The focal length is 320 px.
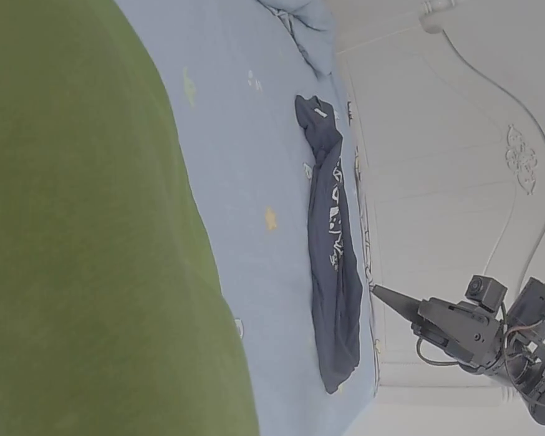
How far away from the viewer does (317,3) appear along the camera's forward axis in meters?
0.818

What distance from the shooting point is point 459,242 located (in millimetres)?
965

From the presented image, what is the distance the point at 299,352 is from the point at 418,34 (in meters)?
1.258

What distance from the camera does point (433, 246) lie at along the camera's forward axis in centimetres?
100.1

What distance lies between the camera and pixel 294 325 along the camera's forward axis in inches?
20.20

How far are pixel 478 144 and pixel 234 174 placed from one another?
3.083ft

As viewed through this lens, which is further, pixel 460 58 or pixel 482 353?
pixel 460 58

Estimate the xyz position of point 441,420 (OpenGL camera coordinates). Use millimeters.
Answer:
(539, -582, -826)

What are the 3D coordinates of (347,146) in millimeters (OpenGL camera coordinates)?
(256, 243, -1104)

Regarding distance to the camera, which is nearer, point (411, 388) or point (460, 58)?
point (411, 388)

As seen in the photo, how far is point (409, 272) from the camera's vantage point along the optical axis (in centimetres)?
101.9

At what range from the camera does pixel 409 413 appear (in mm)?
879

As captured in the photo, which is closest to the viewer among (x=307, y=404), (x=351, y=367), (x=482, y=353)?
(x=482, y=353)

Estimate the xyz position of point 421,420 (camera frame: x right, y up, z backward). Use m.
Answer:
(0.487, -0.600, -0.855)

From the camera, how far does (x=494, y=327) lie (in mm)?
295

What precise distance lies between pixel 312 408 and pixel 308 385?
0.053 metres

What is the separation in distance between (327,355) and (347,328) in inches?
5.09

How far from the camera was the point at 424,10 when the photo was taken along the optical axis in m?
1.164

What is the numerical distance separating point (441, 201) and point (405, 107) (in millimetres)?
362

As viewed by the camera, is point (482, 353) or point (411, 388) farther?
point (411, 388)

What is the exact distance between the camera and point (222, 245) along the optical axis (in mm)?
372

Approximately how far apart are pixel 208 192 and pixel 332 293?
42.8cm

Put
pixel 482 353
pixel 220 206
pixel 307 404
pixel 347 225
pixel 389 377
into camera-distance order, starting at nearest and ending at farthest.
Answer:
pixel 482 353
pixel 220 206
pixel 307 404
pixel 347 225
pixel 389 377
